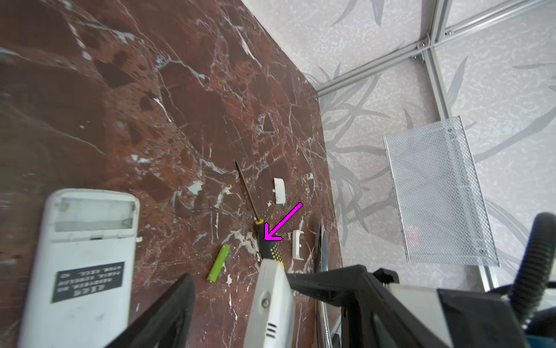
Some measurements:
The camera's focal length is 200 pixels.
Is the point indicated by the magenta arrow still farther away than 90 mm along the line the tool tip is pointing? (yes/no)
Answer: Yes.
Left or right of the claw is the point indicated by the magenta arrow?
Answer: left
